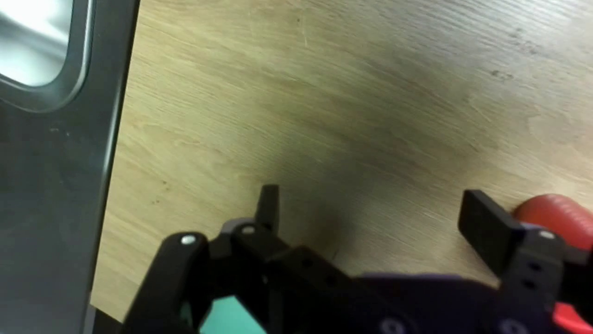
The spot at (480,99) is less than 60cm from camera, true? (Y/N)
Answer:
Y
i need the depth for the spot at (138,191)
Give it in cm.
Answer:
From where the picture was taken, the spot at (138,191) is about 40.3cm away.
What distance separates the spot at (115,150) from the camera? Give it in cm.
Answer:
The spot at (115,150) is at a depth of 39.7cm.
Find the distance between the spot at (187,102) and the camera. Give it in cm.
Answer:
The spot at (187,102) appears at a camera distance of 34.8cm.
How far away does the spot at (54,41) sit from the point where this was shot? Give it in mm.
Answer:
The spot at (54,41) appears at a camera distance of 377mm.
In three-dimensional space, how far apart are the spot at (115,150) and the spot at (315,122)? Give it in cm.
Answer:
Between the spot at (115,150) and the spot at (315,122), the distance is 24.5cm.
